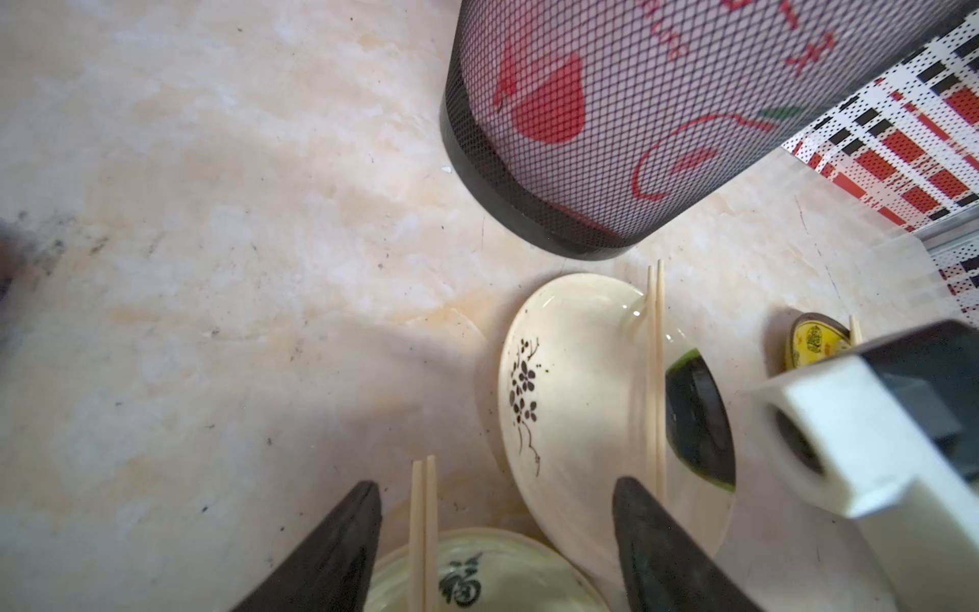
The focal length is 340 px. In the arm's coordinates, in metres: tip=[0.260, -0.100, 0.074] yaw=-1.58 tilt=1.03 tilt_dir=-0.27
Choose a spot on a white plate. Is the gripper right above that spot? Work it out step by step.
White plate: at (572, 419)
Going straight down, the gripper lands at: (436, 500)
Error right in the picture: about 0.070 m
Error up in the picture: about 0.037 m
Picture right, in the arm's axes = (cos(yaw), sin(yaw)) = (cos(-1.58), sin(-1.58)) = (-0.009, -1.000)
Picture up, in the arm's axes = (-sin(yaw), cos(yaw)) = (1.000, -0.009)
Move = error right * picture right + error up * picture up = 0.070 * (-0.009, -1.000) + 0.037 * (1.000, -0.009) = (0.036, -0.070) m
Goal = tip + move = (0.260, -0.100) + (0.036, -0.070) = (0.296, -0.170) m
Length of the move = sqrt(0.036^2 + (-0.070)^2) = 0.079 m
Lined up (within 0.02 m)? 0.079 >= 0.02, so no
